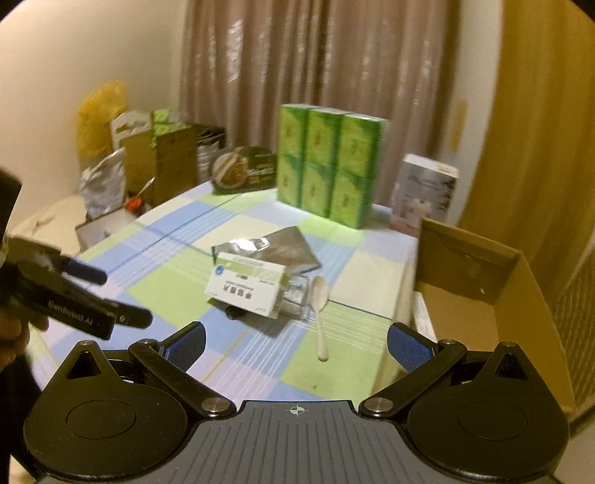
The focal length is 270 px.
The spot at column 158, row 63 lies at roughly 150.5 centimetres from the camera.
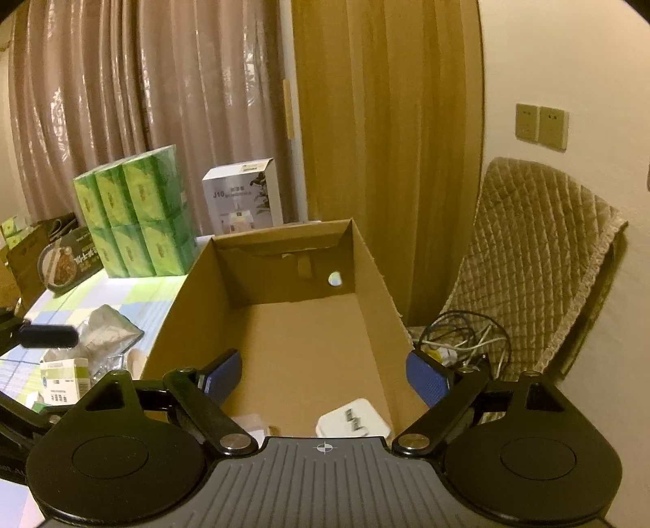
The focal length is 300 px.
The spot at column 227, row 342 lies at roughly 42.0 centimetres from the camera.
